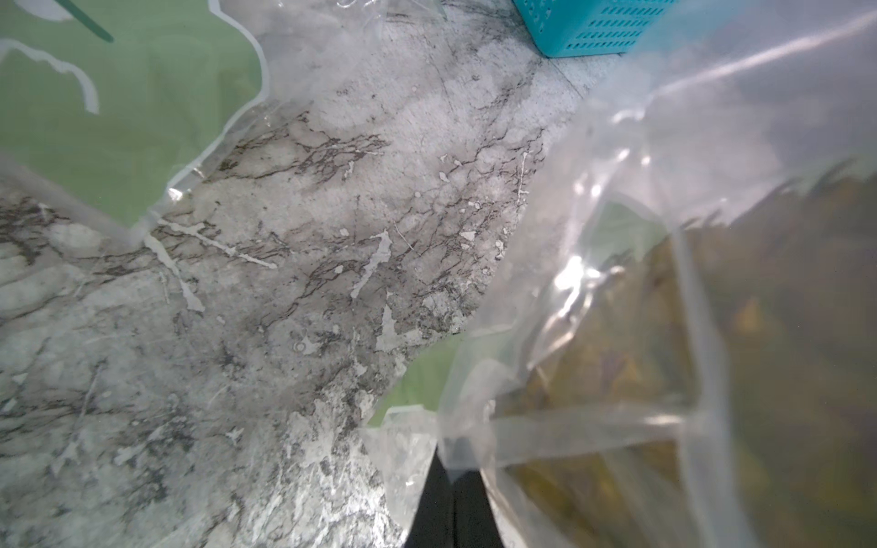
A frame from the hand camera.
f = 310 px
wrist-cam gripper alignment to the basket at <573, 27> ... Right by 0.110m / up by 0.151m
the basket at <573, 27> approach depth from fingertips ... 0.271m
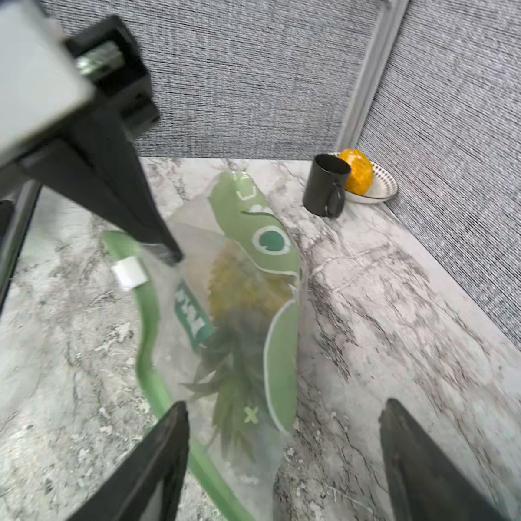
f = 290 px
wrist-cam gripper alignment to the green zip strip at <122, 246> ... Left by 0.087m / up by 0.023m
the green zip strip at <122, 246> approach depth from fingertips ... 0.073m
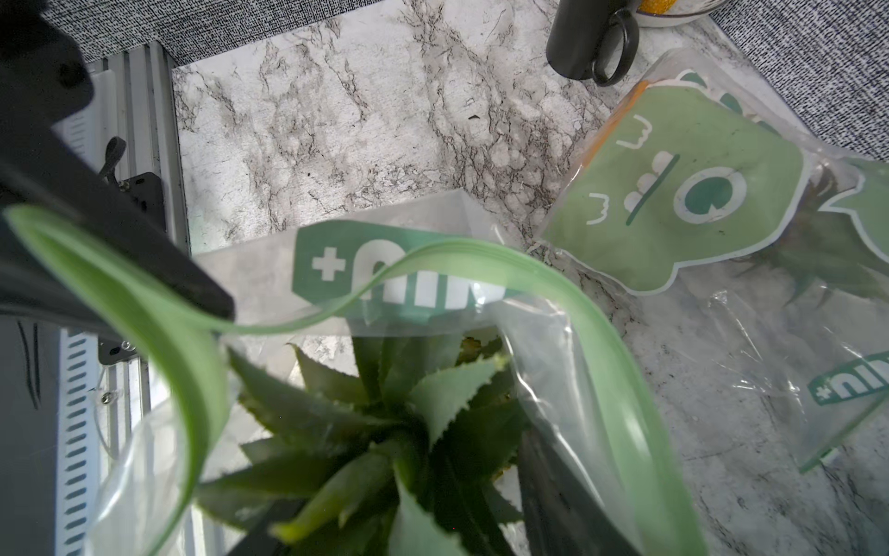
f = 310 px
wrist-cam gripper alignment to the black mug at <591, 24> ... Right by 0.168m / up by 0.160m
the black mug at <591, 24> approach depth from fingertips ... 0.353m
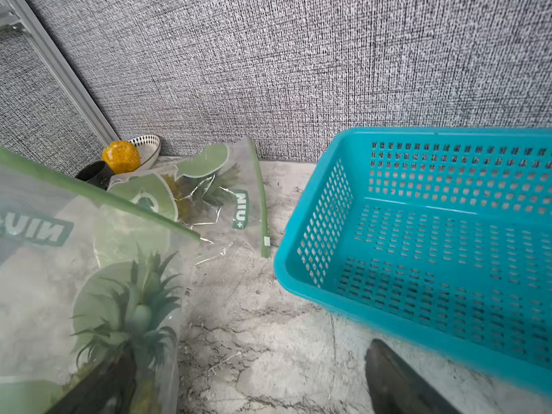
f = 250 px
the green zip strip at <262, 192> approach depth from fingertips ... 0.354m
